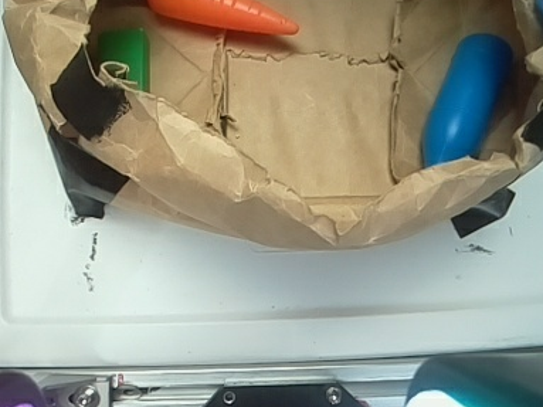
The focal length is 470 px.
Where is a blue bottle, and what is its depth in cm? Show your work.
Position in the image: (460, 118)
Endpoints: (440, 93), (492, 112)
Size in the image = sqrt((492 - 440)^2 + (112 - 93)^2) = 55 px
True size ≈ 3.1 cm
Depth = focal length * true size / size in the image = 470 * 3.1 / 55 = 26.5 cm
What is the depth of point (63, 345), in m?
0.283
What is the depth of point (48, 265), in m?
0.288
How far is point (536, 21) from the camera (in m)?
0.192
